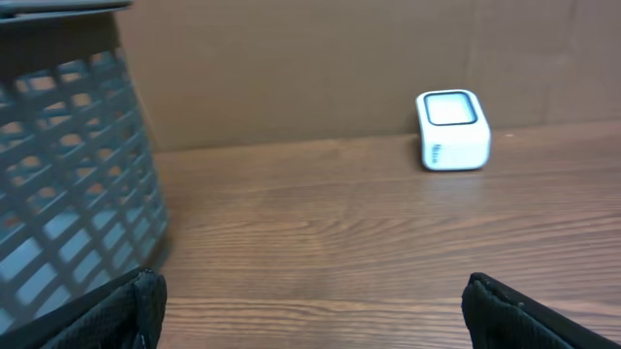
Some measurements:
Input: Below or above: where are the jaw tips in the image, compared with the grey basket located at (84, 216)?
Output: Below
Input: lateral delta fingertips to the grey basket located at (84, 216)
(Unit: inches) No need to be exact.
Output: 7 inches left
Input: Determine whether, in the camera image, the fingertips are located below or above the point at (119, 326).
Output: Above
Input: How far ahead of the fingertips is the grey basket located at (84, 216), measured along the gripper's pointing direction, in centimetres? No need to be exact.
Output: Approximately 13 centimetres
